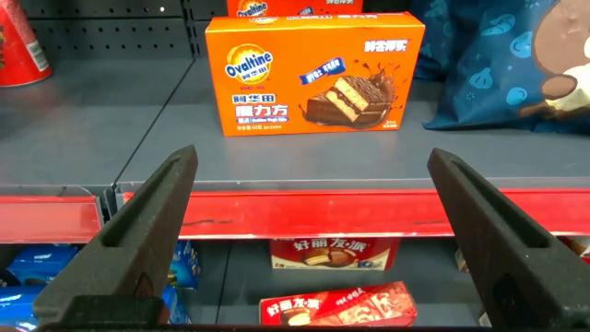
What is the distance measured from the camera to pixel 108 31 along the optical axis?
458 mm

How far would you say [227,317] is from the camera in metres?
0.573

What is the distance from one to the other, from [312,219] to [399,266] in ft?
1.588

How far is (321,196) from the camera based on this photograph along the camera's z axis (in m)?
0.247

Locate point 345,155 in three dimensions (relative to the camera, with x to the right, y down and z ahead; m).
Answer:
(0.047, -0.009, 0.276)

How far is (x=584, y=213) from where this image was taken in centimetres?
25.5

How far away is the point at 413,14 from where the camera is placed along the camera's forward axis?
0.408m

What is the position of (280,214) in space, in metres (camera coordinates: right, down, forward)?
(-0.011, 0.041, 0.252)

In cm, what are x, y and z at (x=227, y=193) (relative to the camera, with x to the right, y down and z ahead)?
(-5.4, 2.3, 24.5)

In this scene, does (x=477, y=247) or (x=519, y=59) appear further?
(x=519, y=59)

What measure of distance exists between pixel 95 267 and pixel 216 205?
17.9 cm

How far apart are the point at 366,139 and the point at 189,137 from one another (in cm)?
17.7

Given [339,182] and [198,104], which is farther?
[198,104]

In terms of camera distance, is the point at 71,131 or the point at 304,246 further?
the point at 304,246

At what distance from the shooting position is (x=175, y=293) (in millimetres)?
494

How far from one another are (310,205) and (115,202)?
0.166 metres

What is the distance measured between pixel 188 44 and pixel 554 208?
1.644 ft

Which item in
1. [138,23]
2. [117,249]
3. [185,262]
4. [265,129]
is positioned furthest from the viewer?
[185,262]

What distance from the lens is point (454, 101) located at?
0.293 m

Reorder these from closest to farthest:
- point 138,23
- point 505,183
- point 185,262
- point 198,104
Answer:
point 505,183, point 198,104, point 138,23, point 185,262

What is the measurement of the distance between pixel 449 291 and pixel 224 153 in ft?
1.877

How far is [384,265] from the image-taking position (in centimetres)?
63.8

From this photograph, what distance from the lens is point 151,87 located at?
402 mm
